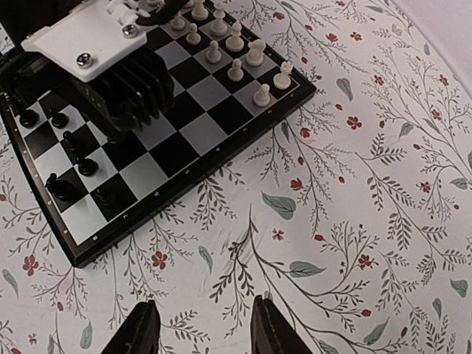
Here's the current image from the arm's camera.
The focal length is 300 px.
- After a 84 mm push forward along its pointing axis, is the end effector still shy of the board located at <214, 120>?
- yes
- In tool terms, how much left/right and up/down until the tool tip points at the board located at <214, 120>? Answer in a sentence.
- The move is 13 mm right and 2 mm up.
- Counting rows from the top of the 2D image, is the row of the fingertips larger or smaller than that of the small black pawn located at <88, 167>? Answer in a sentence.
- The row number is larger for the fingertips.
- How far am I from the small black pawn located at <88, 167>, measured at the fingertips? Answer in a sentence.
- Distance is 190 mm.
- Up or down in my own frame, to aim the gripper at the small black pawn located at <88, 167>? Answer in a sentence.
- In the gripper's own frame, pointing straight at the small black pawn located at <88, 167> requires the gripper to move down.
